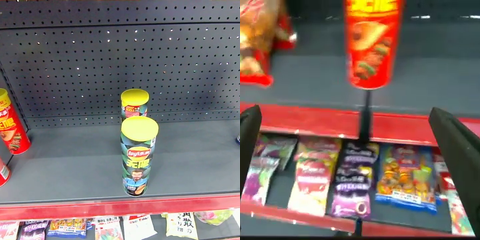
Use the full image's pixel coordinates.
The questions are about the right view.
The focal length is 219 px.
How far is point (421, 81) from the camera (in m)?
0.332
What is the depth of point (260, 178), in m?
0.757
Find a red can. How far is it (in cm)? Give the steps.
Pixel: (372, 41)
Opposite edges: (347, 45), (396, 45)
Apparent span = 396 - 347 = 49 px
Real span ≈ 6.5 cm
Distance from the camera = focal length · real span / apparent span = 219 · 6.5 / 49 = 29.1 cm
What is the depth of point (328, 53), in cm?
41.8
